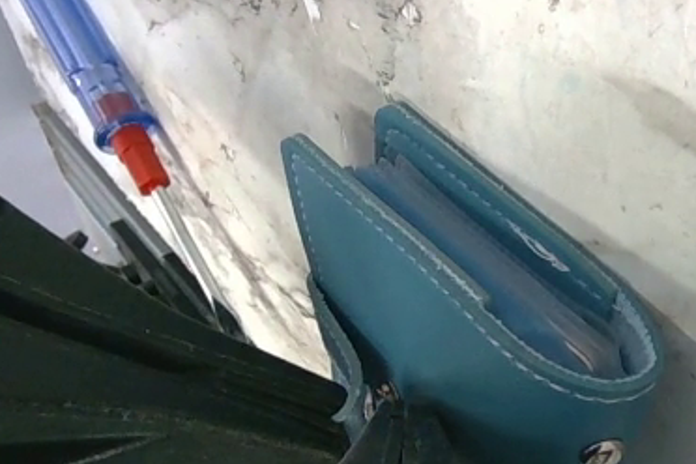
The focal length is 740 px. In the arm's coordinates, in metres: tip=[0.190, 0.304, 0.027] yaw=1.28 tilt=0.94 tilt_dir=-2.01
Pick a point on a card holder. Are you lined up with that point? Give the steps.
Card holder: pixel (545, 429)
Spot straight below the gripper: (481, 379)
Offset right in the image ≈ 0.036 m
Offset up in the image ≈ 0.033 m (measured parallel to the ground, though from here the point appears below the landing spot)
Image right, in the arm's axes = (cos(yaw), sin(yaw)) = (cos(1.28), sin(1.28)) = (0.287, 0.958)
Image up, in the arm's axes = (-sin(yaw), cos(yaw)) = (-0.958, 0.287)
Move = offset right · image right + offset up · image up = 0.036 · (0.287, 0.958) + 0.033 · (-0.958, 0.287) = (-0.021, 0.044) m
New position = tip + move = (0.190, 0.304) + (-0.021, 0.044) = (0.169, 0.348) m
Length of the move = √((-0.021)² + 0.044²) = 0.049 m
Lined up (within 0.02 m)? 0.049 ≥ 0.02, so no
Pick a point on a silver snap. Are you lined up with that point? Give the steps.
Silver snap: pixel (599, 457)
Spot straight below the gripper: (481, 379)
Offset right in the image ≈ 0.043 m
Offset up in the image ≈ 0.031 m (measured parallel to the ground, though from here the point appears below the landing spot)
Image right, in the arm's axes = (cos(yaw), sin(yaw)) = (cos(1.28), sin(1.28)) = (0.287, 0.958)
Image up, in the arm's axes = (-sin(yaw), cos(yaw)) = (-0.958, 0.287)
Move = offset right · image right + offset up · image up = 0.043 · (0.287, 0.958) + 0.031 · (-0.958, 0.287) = (-0.017, 0.050) m
New position = tip + move = (0.190, 0.304) + (-0.017, 0.050) = (0.173, 0.354) m
Length of the move = √((-0.017)² + 0.050²) = 0.053 m
Lined up (within 0.02 m)? 0.053 ≥ 0.02, so no
